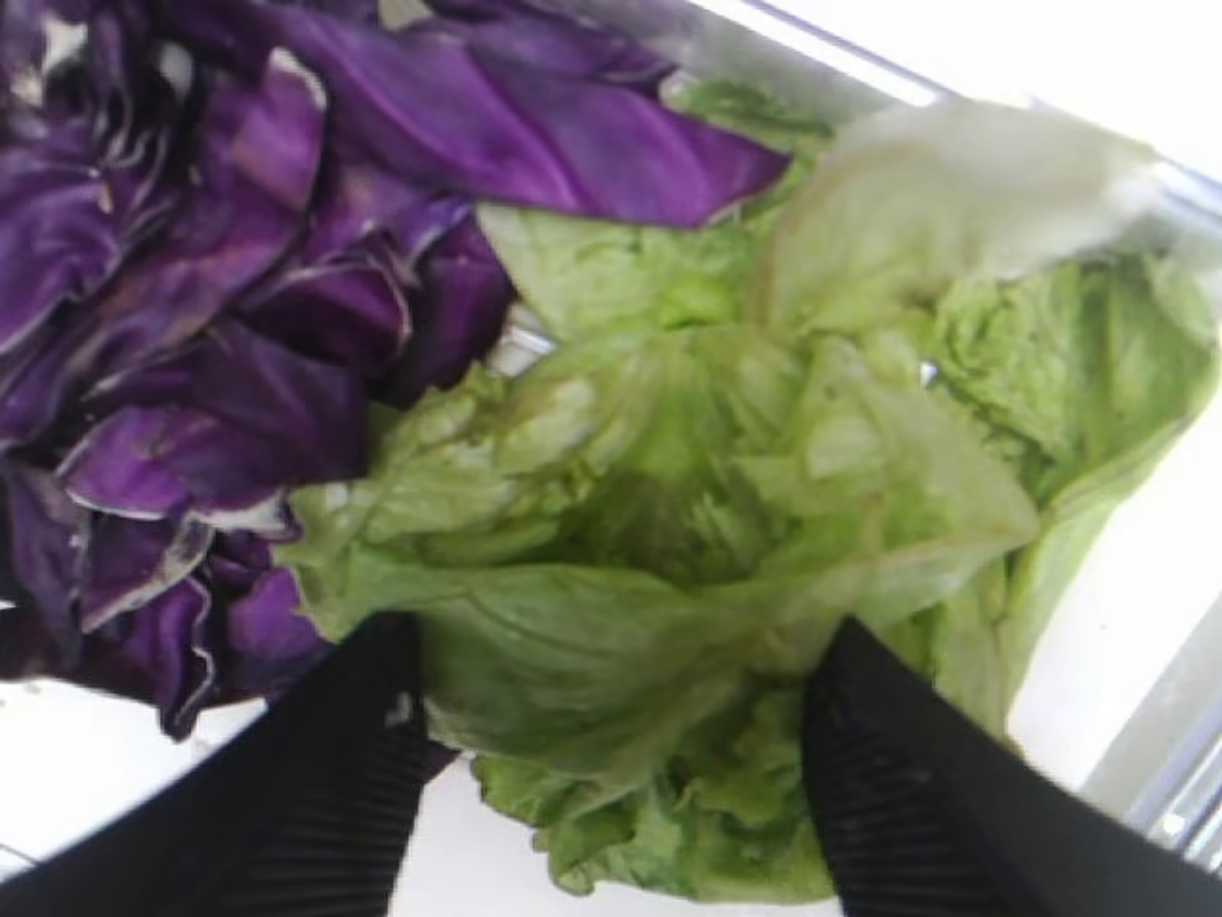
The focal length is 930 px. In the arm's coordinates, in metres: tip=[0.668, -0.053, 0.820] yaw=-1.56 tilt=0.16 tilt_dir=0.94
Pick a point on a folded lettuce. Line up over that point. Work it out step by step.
Folded lettuce: pixel (707, 497)
Where the gripper would land: (614, 687)
Offset right in the image ≈ 0.010 m
Offset up in the image ≈ 0.019 m
Image right, in the arm's axes = (cos(yaw), sin(yaw)) = (cos(-1.56), sin(-1.56)) = (0.011, -1.000)
Image up, in the arm's axes = (-sin(yaw), cos(yaw)) = (1.000, 0.011)
Move = offset right * image right + offset up * image up = 0.010 * (0.011, -1.000) + 0.019 * (1.000, 0.011) = (0.019, -0.010) m
New position = tip + move = (0.668, -0.053) + (0.019, -0.010) = (0.687, -0.063) m
Length of the move = sqrt(0.019^2 + (-0.010)^2) = 0.021 m
Lined up before moving (within 0.02 m)? 0.021 >= 0.02, so no
